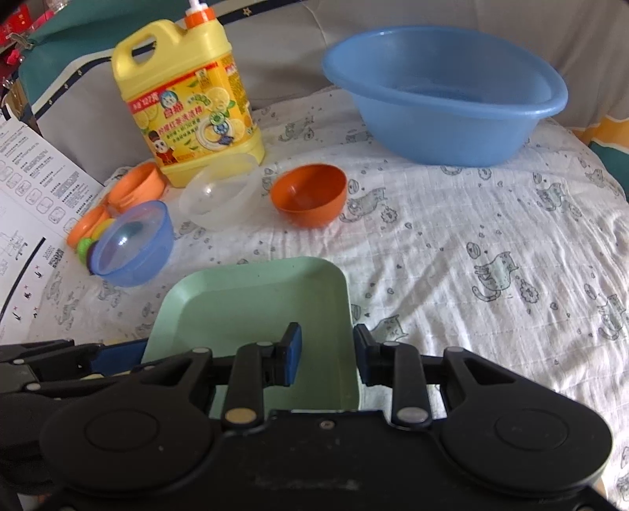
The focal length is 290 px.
The spot at 94,339 lies at roughly 23.0 cm from the camera.
The spot at 352,257 and the spot at 508,443 sit about 19.3 cm from each other.
Weighing the spot at 324,183 against the spot at 244,121 for camera distance, the nearer is the spot at 324,183.
